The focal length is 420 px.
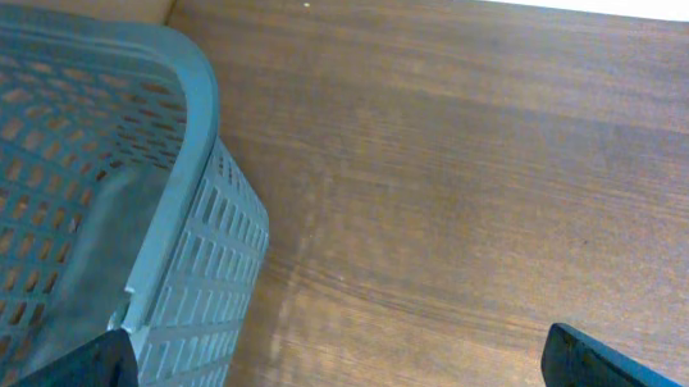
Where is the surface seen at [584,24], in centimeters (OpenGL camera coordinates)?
(30.5, 21.4, -53.0)

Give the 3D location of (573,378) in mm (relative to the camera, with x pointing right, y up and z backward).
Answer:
(45, -37, -81)

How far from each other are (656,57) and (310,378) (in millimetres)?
557

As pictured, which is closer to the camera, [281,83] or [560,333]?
[560,333]

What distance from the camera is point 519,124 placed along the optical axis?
0.503 meters

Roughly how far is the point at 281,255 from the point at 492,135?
29.3cm

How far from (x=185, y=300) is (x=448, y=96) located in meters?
0.396

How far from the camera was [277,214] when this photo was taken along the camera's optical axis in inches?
20.15

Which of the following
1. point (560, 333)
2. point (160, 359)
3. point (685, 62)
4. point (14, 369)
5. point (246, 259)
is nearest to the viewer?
point (560, 333)

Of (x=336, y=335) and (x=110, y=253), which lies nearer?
(x=336, y=335)

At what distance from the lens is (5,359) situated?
1.436ft

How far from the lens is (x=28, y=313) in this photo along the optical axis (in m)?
0.458

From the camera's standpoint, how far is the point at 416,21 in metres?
0.568

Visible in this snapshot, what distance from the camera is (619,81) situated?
19.77 inches

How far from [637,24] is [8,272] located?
0.776 meters

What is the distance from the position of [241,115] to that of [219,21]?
0.545 ft

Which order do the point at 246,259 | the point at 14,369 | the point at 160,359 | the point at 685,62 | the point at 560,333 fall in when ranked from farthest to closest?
1. the point at 685,62
2. the point at 14,369
3. the point at 246,259
4. the point at 160,359
5. the point at 560,333

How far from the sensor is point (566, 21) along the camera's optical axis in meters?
0.536

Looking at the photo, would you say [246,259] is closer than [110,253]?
Yes

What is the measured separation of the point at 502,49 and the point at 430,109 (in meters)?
0.124

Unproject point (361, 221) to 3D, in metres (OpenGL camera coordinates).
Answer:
(0.020, -0.033, -0.495)

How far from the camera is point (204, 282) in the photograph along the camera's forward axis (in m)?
0.307

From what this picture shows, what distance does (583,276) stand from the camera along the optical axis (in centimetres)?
44.2
